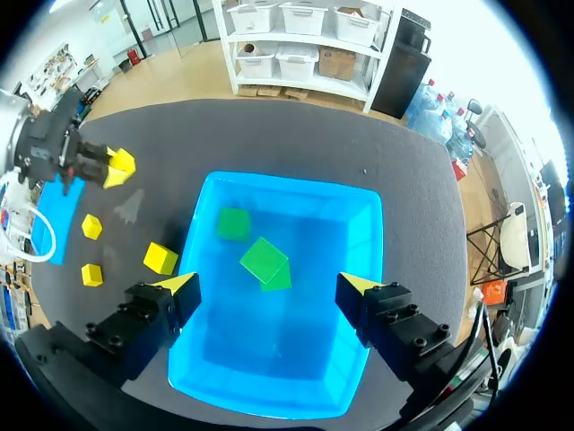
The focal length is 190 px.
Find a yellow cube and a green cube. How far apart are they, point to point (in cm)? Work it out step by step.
Yellow cube: pixel (160, 259), depth ≈ 18.8 cm
Green cube: pixel (234, 224), depth ≈ 20.7 cm
Offset in the image plane ≈ 10.0 cm
Depth offset = 20.7 - 18.8 = 1.9 cm
Straight-line distance = √(offset in the image plane² + depth offset²) = √(10.0² + 1.9²) = 10.2 cm
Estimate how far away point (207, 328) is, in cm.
18.1
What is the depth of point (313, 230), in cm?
21.7
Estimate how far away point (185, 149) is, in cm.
28.2
